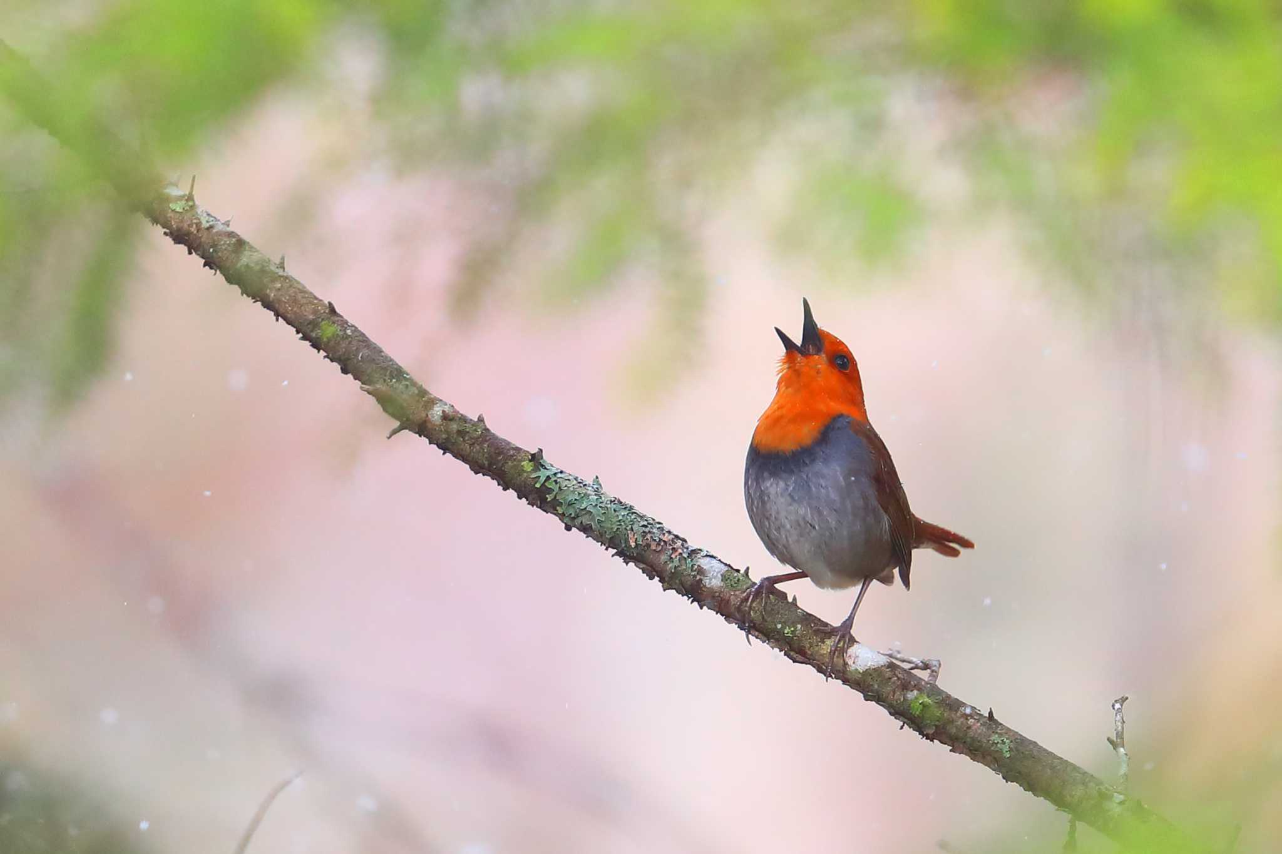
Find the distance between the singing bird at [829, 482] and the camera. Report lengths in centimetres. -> About 56.6 centimetres
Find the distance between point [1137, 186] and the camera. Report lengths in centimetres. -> About 71.5 centimetres
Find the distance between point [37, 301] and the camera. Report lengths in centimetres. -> About 63.2 centimetres
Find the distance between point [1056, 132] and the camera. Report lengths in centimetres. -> About 73.1 centimetres
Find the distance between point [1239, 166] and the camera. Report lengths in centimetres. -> About 55.0 centimetres
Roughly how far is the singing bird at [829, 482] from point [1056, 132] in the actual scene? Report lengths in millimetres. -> About 255 millimetres
